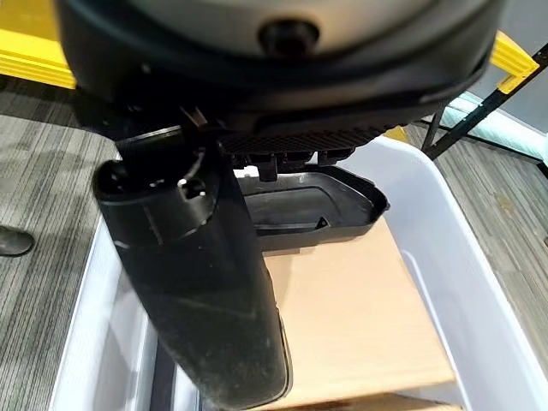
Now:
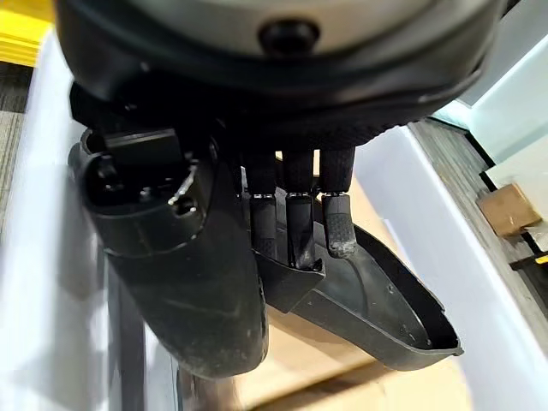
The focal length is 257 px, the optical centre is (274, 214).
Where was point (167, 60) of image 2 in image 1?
on the gripper
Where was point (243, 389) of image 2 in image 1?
hidden
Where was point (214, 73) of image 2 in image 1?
on the gripper
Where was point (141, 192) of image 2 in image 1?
on the gripper
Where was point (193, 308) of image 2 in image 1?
on the gripper
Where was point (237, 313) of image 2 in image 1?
on the gripper
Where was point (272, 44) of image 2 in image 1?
on the gripper
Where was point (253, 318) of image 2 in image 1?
on the gripper
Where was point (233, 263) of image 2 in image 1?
on the gripper
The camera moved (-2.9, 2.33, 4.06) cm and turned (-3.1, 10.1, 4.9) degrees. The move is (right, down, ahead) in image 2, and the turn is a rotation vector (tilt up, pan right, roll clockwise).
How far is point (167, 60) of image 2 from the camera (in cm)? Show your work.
Match in image 1: it moves with the camera, so can't triangulate
Estimated depth ≈ 4.6 cm
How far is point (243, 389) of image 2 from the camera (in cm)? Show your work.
Match in image 1: hidden, so can't triangulate
Estimated depth ≈ 17.9 cm
